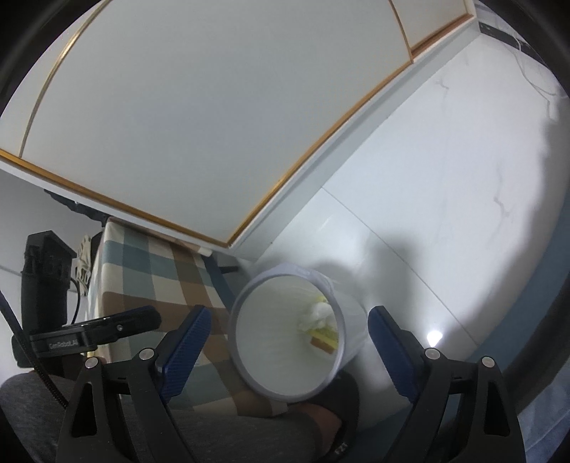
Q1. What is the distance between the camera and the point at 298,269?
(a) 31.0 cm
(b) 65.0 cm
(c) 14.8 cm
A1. a

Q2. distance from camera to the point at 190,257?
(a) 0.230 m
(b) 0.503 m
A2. b

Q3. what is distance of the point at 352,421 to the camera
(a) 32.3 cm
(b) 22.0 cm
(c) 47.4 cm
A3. a

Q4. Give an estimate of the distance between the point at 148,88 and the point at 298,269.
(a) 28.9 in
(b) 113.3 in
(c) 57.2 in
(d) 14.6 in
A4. d

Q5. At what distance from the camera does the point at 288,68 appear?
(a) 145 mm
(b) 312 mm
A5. b

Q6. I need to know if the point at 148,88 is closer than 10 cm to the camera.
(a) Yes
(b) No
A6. b

